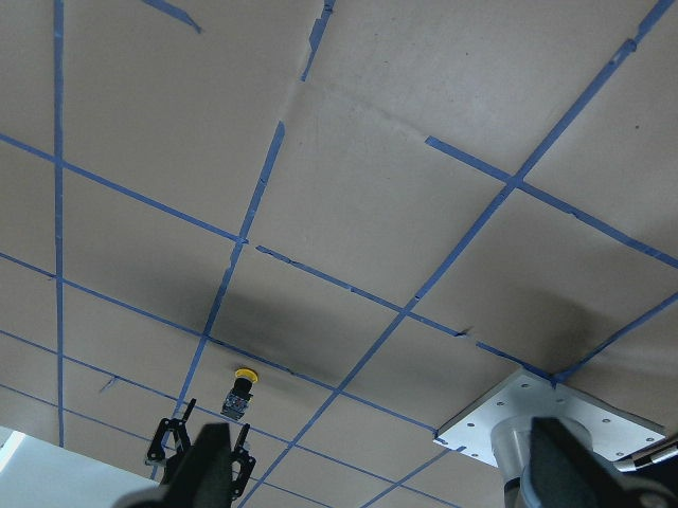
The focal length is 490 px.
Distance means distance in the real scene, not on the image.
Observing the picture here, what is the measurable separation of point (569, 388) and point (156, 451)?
581 millimetres

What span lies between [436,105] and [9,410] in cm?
120.9

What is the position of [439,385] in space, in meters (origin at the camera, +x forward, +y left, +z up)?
(0.770, -0.153, -0.206)

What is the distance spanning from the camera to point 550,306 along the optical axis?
24.20 inches

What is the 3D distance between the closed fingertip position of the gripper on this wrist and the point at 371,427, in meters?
0.778

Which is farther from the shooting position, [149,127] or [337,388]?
[337,388]

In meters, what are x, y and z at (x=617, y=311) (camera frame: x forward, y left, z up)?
(0.601, -0.337, -0.071)

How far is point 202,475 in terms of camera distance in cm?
11.7

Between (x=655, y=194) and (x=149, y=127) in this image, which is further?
(x=149, y=127)

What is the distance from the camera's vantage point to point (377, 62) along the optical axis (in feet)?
1.481

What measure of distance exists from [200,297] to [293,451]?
0.460 meters

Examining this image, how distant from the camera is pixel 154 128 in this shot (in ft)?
1.784

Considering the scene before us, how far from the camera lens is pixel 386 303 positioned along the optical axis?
667 mm

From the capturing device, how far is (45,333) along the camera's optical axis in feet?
2.890

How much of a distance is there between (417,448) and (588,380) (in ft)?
1.159

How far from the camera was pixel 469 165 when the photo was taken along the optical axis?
1.655 ft

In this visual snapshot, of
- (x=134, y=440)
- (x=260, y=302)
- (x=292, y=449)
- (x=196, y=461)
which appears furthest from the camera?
(x=134, y=440)

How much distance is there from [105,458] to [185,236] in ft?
2.920

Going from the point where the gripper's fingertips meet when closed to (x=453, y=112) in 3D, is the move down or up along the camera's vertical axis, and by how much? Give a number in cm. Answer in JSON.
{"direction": "up", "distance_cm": 19.3}

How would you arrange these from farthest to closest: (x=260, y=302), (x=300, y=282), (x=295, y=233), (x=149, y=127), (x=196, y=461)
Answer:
1. (x=260, y=302)
2. (x=300, y=282)
3. (x=295, y=233)
4. (x=149, y=127)
5. (x=196, y=461)

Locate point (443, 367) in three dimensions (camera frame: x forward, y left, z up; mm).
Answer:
(739, -153, -171)

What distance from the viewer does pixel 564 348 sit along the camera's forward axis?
662 millimetres

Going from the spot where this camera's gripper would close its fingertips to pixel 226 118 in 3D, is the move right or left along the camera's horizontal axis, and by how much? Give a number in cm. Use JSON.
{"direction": "left", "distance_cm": 13.3}

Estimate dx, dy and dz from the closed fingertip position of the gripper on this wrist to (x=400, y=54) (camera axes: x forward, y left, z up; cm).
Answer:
(28.3, -4.2, 23.7)

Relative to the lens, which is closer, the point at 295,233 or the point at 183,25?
the point at 183,25

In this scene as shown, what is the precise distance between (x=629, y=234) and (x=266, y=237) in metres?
0.415

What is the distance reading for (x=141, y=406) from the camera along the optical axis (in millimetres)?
1007
